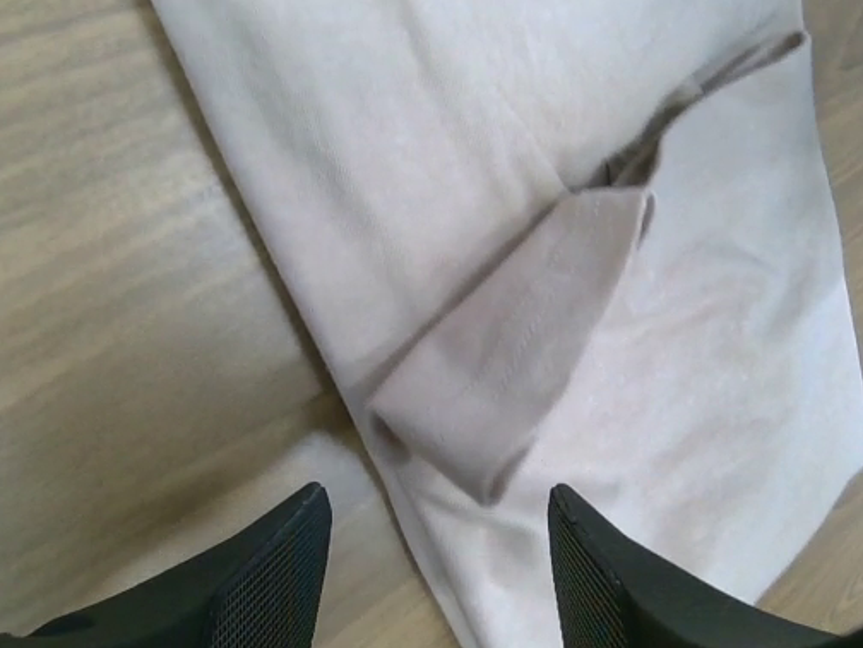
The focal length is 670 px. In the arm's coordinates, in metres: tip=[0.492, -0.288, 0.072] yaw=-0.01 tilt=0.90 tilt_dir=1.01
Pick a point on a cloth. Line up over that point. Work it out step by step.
Cloth: at (430, 211)
Going straight down, the gripper lands at: (347, 460)
Error right in the picture ≈ 0.025 m
Error up in the picture ≈ 0.069 m
Picture right, in the arm's axes = (cos(yaw), sin(yaw)) = (cos(-0.01), sin(-0.01)) = (1.000, -0.010)
Picture up, in the arm's axes = (-sin(yaw), cos(yaw)) = (0.010, 1.000)
Move = error right × picture right + error up × picture up = 0.025 × (1.000, -0.010) + 0.069 × (0.010, 1.000) = (0.026, 0.069) m
New position = tip + move = (0.492, -0.288) + (0.026, 0.069) = (0.518, -0.219) m
Distance to move = √(0.026² + 0.069²) = 0.074 m
Lined up already (within 0.02 m)? 0.074 ≥ 0.02, so no
